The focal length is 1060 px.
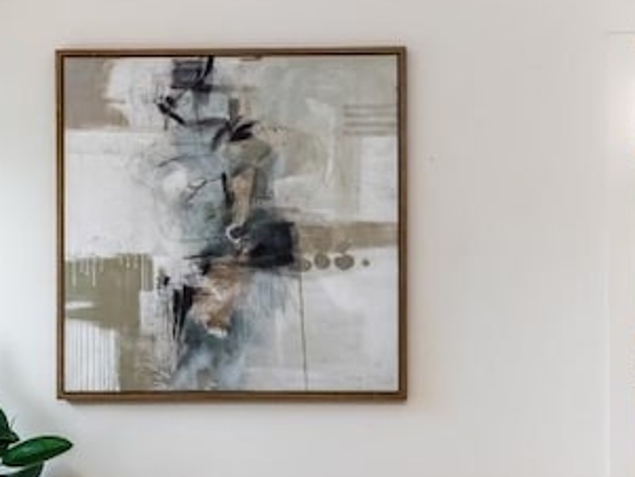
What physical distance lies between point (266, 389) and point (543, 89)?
46.9 inches

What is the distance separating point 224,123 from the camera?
318cm

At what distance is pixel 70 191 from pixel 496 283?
4.21 feet

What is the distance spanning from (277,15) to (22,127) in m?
0.83

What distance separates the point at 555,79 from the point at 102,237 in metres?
1.41

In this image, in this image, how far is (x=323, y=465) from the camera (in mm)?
3121

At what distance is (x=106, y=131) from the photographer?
10.6ft

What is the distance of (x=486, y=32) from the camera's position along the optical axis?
3.13 metres

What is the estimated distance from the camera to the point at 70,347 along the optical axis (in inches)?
126

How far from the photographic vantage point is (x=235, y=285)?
3.15 metres

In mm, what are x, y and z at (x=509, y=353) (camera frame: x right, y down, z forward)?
(562, 336, 3068)

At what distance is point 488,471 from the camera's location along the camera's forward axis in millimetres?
3056

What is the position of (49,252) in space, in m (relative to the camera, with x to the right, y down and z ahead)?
(-0.79, 0.04, 3.25)

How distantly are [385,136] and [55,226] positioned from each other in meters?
1.01

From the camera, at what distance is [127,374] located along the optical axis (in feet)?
10.4

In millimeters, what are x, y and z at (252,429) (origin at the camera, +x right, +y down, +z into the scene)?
(-193, 566, 3151)

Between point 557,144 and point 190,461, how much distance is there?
1427 mm

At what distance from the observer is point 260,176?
10.4 ft
